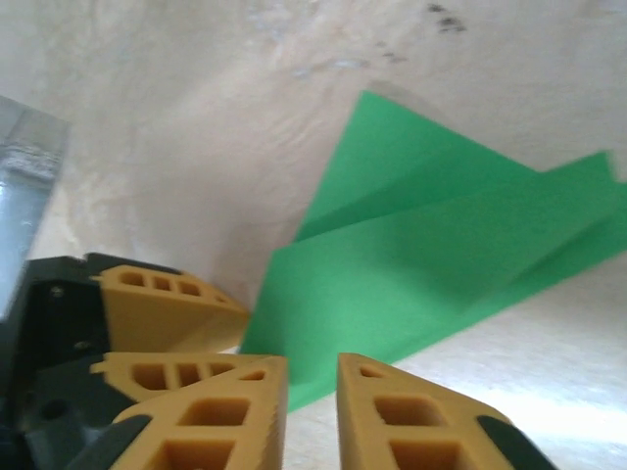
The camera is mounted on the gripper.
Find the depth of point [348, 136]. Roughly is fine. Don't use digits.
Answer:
one hundred twenty-seven millimetres
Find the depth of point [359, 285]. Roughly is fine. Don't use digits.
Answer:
one hundred twenty-two millimetres
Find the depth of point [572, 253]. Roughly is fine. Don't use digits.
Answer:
ninety-six millimetres
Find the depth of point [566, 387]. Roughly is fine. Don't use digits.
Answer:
one hundred four millimetres
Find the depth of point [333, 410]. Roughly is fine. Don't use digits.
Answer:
one hundred fifty-three millimetres
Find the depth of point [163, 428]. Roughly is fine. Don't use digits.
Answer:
sixty millimetres
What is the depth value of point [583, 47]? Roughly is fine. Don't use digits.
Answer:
eighty-nine millimetres
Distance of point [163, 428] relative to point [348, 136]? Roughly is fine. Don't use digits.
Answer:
ninety-eight millimetres
